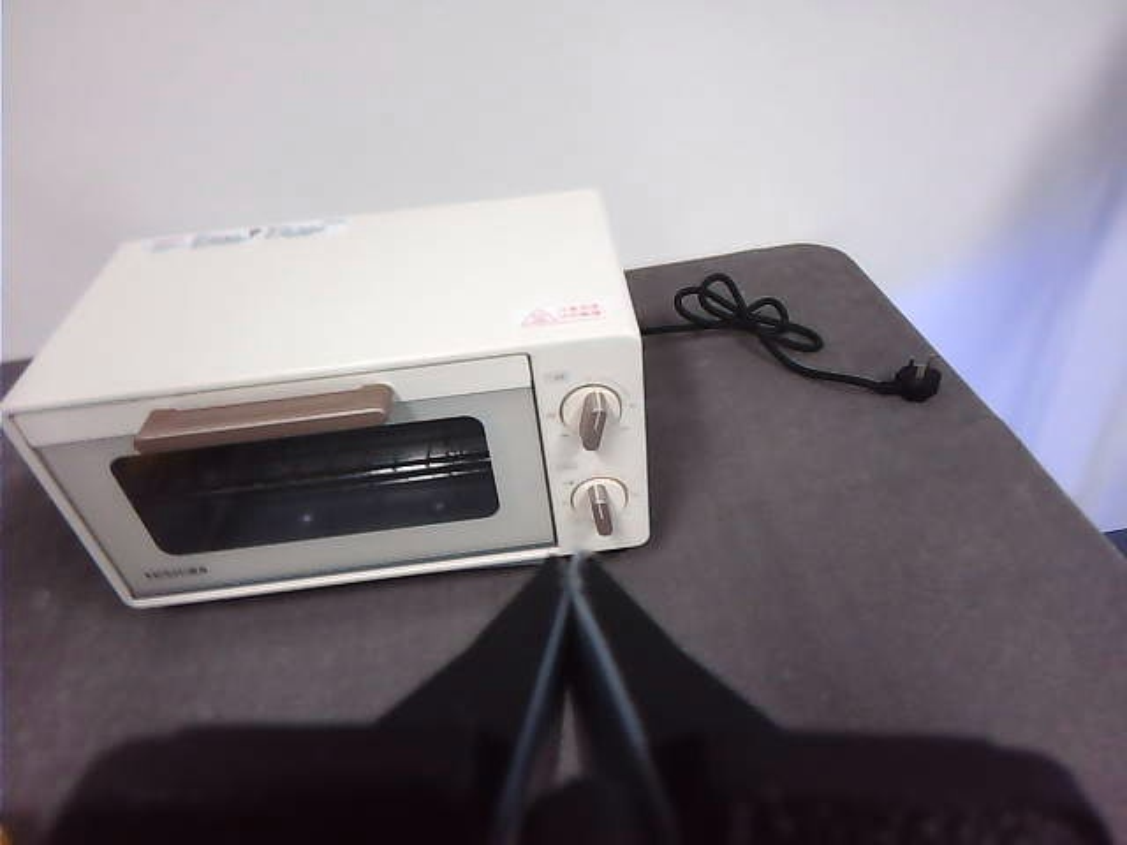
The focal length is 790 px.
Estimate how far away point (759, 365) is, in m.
0.751
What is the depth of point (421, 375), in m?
0.448
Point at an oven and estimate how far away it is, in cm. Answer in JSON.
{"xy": [353, 389], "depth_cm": 44.5}
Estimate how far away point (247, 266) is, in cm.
54.6
